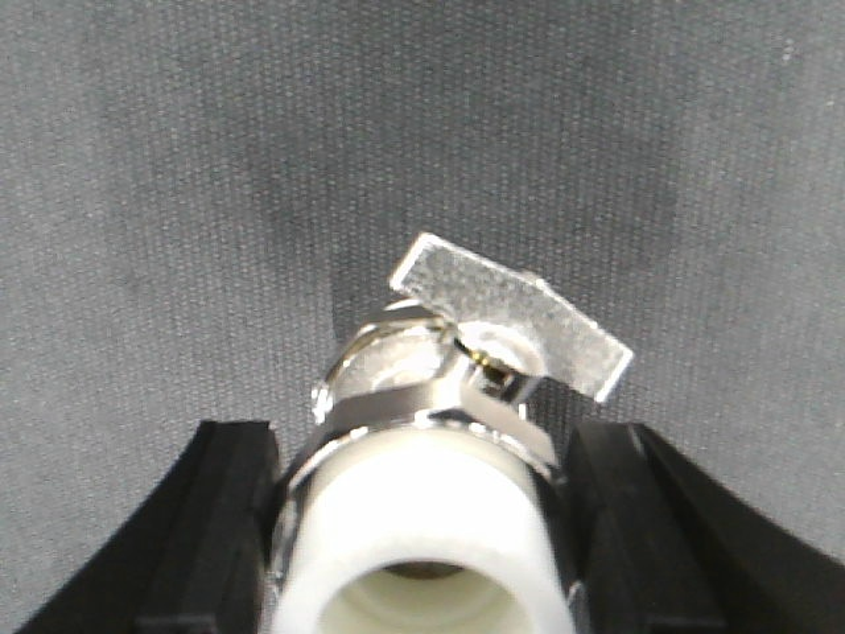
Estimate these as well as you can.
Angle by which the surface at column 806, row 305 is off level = 0 deg
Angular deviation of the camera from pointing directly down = 17 deg
